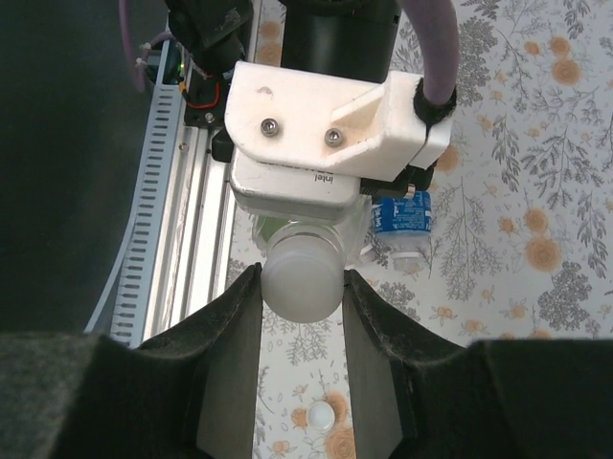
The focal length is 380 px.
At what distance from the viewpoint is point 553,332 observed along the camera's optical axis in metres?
0.436

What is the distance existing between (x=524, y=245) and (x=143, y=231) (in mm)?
469

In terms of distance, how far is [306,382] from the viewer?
0.424 metres

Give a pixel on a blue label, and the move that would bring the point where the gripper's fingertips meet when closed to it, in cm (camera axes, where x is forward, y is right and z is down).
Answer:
(402, 215), offset (25.5, 10.3, -3.2)

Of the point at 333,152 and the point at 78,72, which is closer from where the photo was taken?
the point at 333,152

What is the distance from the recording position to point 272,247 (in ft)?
0.491

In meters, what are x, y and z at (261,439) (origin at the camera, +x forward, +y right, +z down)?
(0.410, -0.051, 0.232)

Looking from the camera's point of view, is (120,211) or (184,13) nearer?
(184,13)

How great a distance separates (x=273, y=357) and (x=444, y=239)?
248 millimetres

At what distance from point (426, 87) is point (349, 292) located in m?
0.067

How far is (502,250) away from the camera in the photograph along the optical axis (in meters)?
0.458

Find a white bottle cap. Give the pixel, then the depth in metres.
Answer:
(299, 288), 0.141 metres

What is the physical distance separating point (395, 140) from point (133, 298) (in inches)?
17.02

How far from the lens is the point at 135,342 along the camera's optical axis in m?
0.433

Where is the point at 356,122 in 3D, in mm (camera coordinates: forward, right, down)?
(115, 15, -32)

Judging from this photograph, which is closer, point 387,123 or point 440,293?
point 387,123

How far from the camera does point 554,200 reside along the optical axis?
1.548 feet

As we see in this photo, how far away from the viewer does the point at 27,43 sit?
0.525 meters

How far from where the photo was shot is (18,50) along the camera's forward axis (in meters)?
0.522

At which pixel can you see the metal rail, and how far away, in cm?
(183, 240), 46.1 cm
